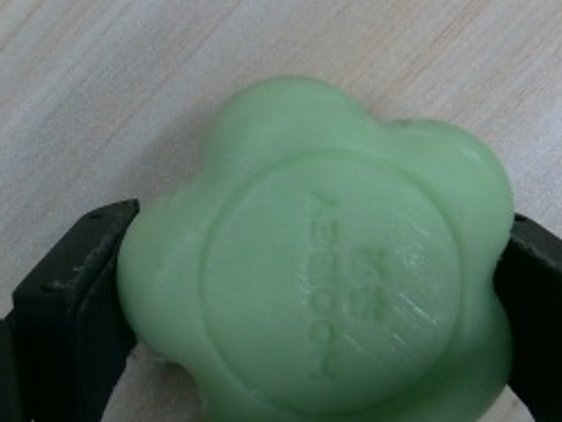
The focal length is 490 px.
Ranking the spot at <384, 296> and the spot at <560, 64> by depth, the farther comes out as the spot at <560, 64>.
In camera coordinates, the spot at <55, 192> has a depth of 10.4 centimetres.
Relative to the camera, the spot at <16, 89> sits at a depth of 10.3 centimetres.
